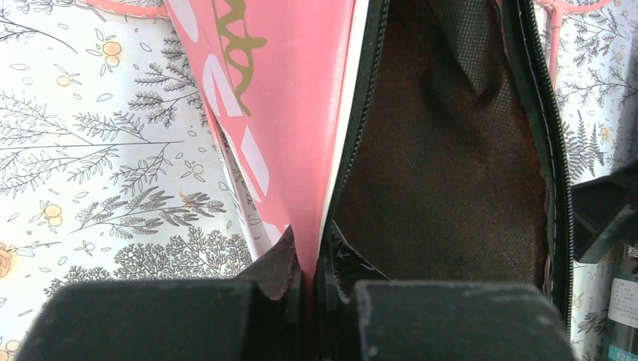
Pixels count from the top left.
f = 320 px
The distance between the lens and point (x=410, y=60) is 0.169 meters.
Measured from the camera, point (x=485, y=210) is 0.162 meters away.
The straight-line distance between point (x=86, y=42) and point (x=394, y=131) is 0.243 meters.
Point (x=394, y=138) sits 0.186 meters from the camera.
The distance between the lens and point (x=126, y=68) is 0.251 meters.
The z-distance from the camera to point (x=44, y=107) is 0.237 meters.
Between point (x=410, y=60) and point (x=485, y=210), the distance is 0.086 meters.
